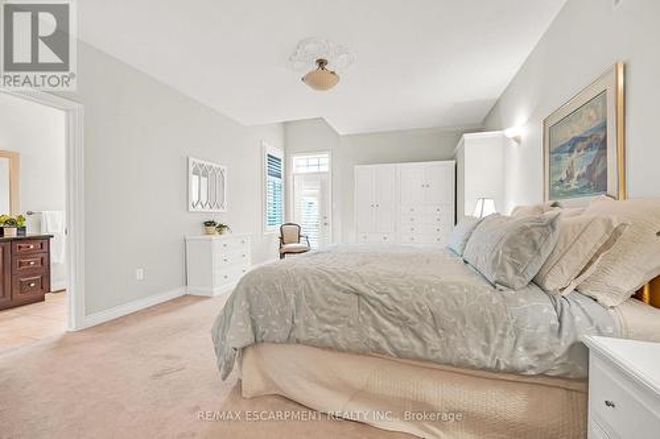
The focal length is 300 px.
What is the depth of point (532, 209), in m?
2.245
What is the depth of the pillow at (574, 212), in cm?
168.3
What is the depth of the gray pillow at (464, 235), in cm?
250.4
